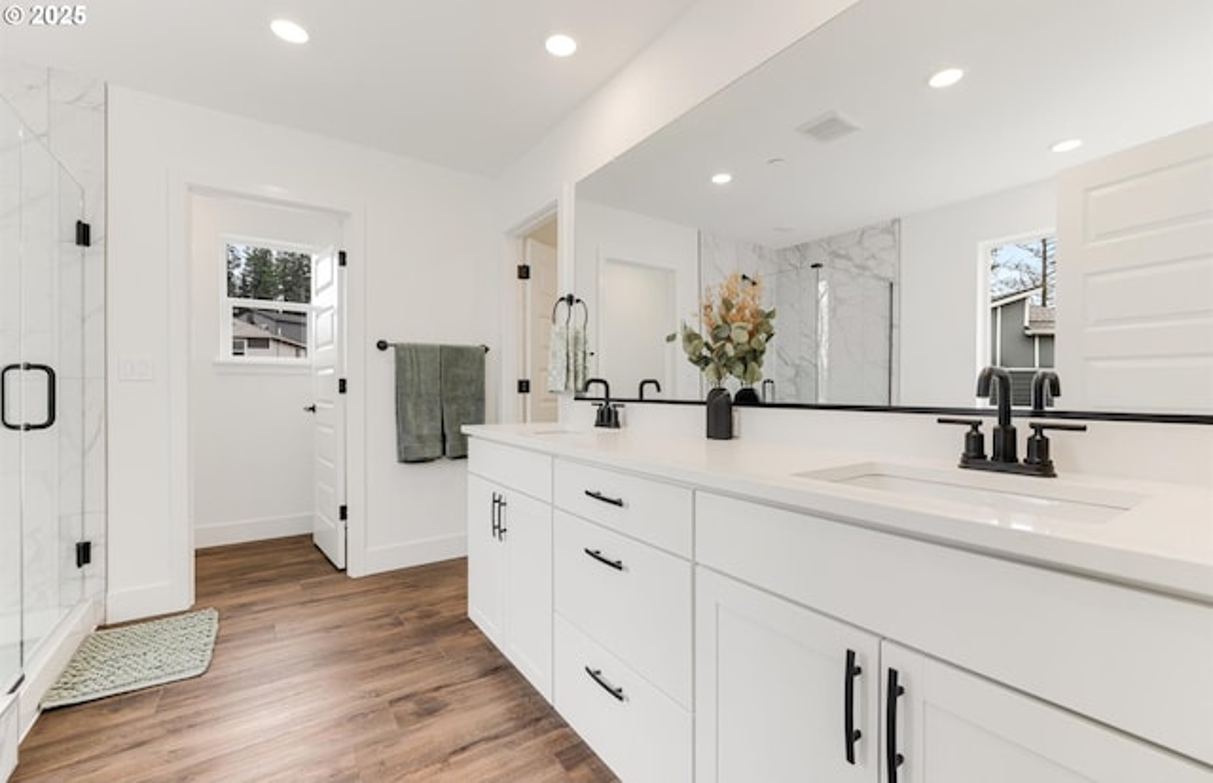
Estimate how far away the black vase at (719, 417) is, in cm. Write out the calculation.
Edge pixels: (720, 387), (719, 440)
Actual size ≈ 17.9 cm
Apparent size = √((720 − 719)² + (440 − 387)²) = 53 px
Focal length ≈ 510 px
Depth = focal length × actual size ÷ apparent size = 510 × 17.9 ÷ 53 = 172.2 cm
